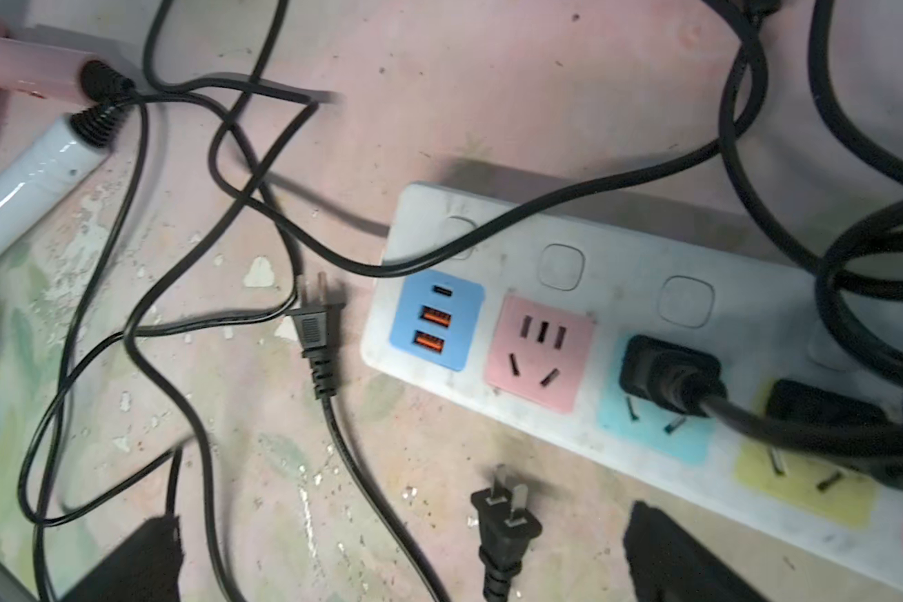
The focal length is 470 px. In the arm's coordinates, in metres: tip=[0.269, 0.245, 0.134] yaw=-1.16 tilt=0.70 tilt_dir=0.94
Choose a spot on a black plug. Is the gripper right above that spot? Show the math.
Black plug: at (506, 522)
Going straight down, the gripper lands at: (501, 424)
Error right in the picture ≈ 0.004 m
Error up in the picture ≈ -0.032 m
Picture right, in the arm's axes = (cos(yaw), sin(yaw)) = (cos(-1.16), sin(-1.16)) = (0.399, -0.917)
Picture up, in the arm's axes = (-sin(yaw), cos(yaw)) = (0.917, 0.399)
Move = error right · picture right + error up · picture up = 0.004 · (0.399, -0.917) + (-0.032) · (0.917, 0.399) = (-0.028, -0.016) m
Target = tip + move = (0.269, 0.245) + (-0.028, -0.016) = (0.241, 0.229) m
Length of the move = √((-0.028)² + (-0.016)²) = 0.032 m
Lined up (within 0.02 m)? 0.032 ≥ 0.02, so no
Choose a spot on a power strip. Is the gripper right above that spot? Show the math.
Power strip: at (506, 330)
Going straight down, the gripper lands at: (501, 424)
Error right in the picture ≈ 0.009 m
Error up in the picture ≈ 0.038 m
Picture right, in the arm's axes = (cos(yaw), sin(yaw)) = (cos(-1.16), sin(-1.16)) = (0.399, -0.917)
Picture up, in the arm's axes = (-sin(yaw), cos(yaw)) = (0.917, 0.399)
Move = error right · picture right + error up · picture up = 0.009 · (0.399, -0.917) + 0.038 · (0.917, 0.399) = (0.038, 0.007) m
Target = tip + move = (0.269, 0.245) + (0.038, 0.007) = (0.307, 0.252) m
Length of the move = √(0.038² + 0.007²) = 0.039 m
Lined up (within 0.02 m)? 0.039 ≥ 0.02, so no
